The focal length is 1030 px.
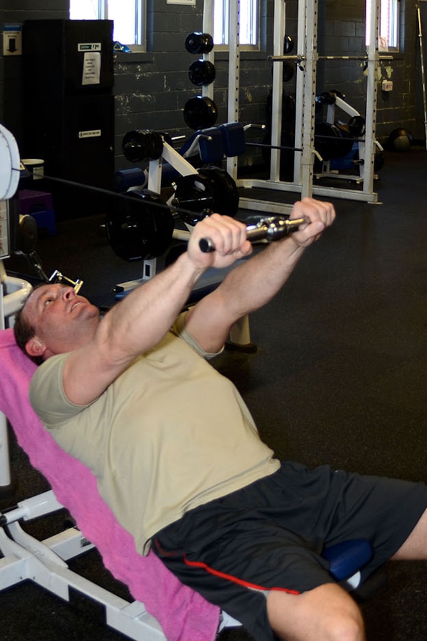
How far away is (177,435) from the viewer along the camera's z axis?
1704 mm

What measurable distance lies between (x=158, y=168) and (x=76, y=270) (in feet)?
2.34

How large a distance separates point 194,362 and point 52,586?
688 millimetres

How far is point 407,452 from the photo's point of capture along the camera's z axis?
3010 millimetres

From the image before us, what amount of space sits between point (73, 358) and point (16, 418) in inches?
13.9

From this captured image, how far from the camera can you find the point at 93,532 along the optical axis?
6.08 ft

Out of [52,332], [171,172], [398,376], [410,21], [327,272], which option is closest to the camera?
[52,332]

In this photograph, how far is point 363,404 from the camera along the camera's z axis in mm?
3404

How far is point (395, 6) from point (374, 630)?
9884 mm

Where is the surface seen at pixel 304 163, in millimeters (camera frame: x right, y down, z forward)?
(596, -1025, 6789)

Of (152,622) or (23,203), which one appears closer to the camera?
(152,622)

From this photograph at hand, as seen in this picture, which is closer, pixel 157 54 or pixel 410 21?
pixel 157 54

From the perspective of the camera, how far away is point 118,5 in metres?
7.29

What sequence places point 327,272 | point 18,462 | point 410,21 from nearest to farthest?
point 18,462
point 327,272
point 410,21

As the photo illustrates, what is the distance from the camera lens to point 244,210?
699 cm

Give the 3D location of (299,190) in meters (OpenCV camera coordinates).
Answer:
(0.59, -0.89, 7.12)

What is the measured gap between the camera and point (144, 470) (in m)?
1.69

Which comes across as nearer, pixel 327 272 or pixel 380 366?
pixel 380 366

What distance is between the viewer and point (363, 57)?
8.30 m

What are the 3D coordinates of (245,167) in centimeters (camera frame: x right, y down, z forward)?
(27, -132, 889)

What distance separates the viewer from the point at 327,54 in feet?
31.2

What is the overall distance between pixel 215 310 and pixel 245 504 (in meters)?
0.38

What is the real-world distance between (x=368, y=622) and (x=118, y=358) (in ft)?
3.10
